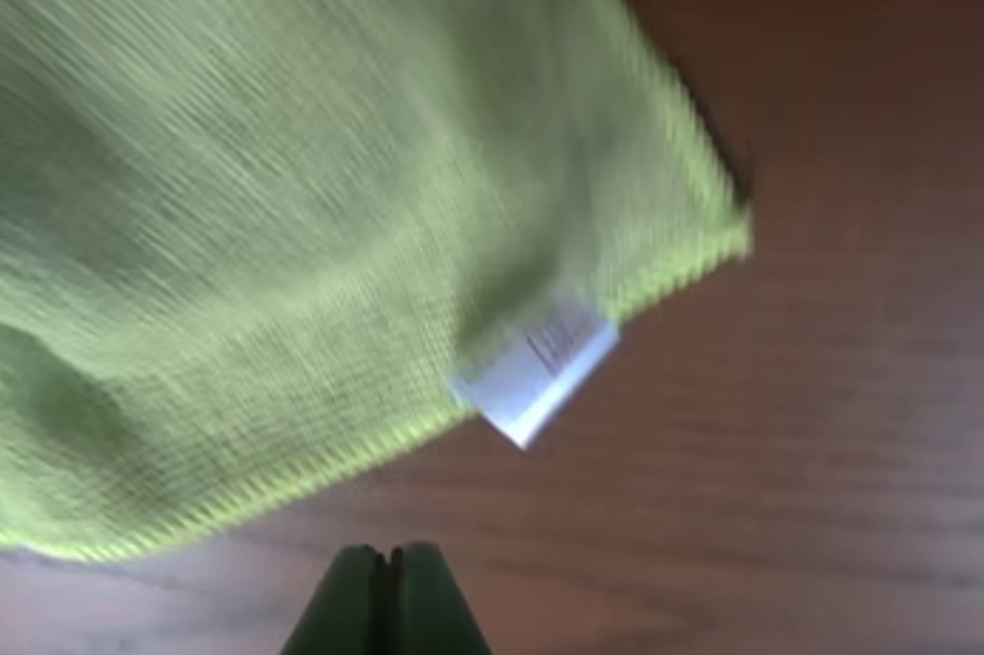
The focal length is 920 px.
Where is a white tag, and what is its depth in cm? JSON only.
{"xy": [520, 387], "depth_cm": 16.0}
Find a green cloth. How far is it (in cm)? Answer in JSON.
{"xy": [72, 103], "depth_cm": 13.5}
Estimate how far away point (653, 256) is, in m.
0.15
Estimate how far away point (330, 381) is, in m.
0.16
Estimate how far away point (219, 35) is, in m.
0.13
